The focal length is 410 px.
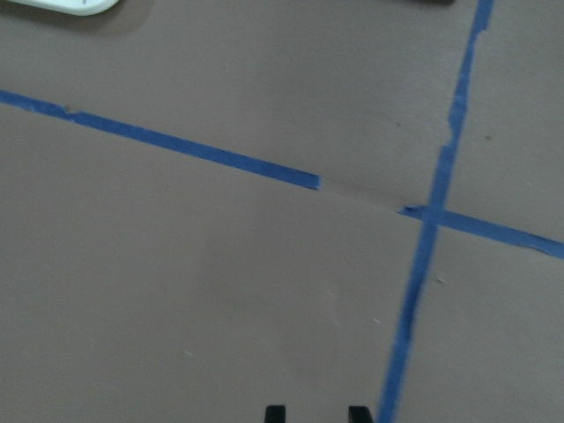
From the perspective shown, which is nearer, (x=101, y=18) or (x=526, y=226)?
(x=526, y=226)

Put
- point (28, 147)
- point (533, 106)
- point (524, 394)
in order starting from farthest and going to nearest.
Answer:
point (28, 147) → point (533, 106) → point (524, 394)

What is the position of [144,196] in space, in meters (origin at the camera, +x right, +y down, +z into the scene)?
(-0.093, -0.009, 0.273)

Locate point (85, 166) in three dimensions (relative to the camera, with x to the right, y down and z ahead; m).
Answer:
(-0.138, -0.030, 0.284)

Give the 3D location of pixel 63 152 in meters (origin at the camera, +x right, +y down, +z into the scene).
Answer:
(-0.156, -0.041, 0.288)

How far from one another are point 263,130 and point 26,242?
17.8 centimetres

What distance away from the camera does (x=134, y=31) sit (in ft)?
0.990

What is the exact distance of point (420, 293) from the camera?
238mm

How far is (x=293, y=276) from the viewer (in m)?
0.249

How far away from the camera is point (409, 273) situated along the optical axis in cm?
24.1

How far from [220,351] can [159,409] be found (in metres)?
0.050

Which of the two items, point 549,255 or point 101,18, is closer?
point 549,255

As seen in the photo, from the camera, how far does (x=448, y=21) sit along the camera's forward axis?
0.273 meters

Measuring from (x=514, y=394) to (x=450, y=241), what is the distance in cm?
8.9

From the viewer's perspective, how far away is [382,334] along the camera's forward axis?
0.236 meters

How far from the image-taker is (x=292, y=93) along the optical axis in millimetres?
276

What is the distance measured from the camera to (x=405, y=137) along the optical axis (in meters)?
0.259

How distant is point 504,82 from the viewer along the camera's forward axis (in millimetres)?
259

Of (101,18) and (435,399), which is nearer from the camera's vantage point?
(435,399)

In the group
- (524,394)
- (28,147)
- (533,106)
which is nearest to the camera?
(524,394)

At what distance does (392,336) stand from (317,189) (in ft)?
0.321

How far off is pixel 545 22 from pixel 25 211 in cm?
37.2

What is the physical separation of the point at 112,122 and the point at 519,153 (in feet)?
0.882
